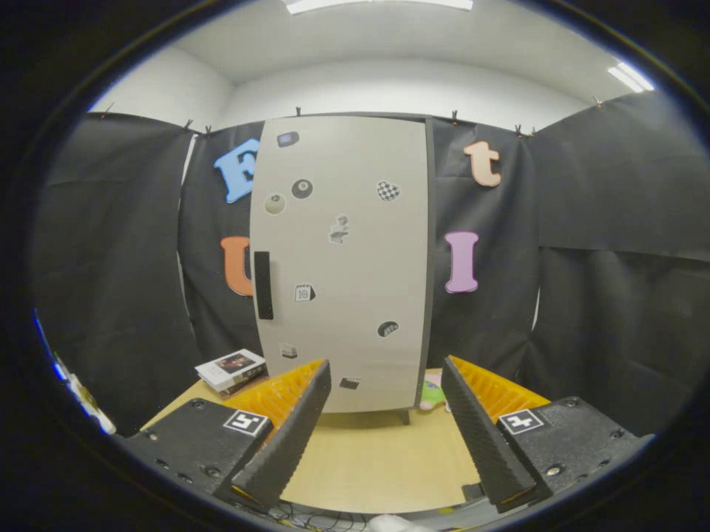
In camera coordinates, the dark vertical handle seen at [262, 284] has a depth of sixteen inches.
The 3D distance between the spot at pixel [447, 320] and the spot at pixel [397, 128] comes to thirty-five inches.
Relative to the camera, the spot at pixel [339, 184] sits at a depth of sixteen inches.
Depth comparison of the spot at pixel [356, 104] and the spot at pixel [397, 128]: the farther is the spot at pixel [356, 104].
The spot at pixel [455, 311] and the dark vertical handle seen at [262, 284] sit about thirty-three inches from each other.
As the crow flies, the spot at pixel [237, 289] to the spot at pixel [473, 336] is forty-three inches.
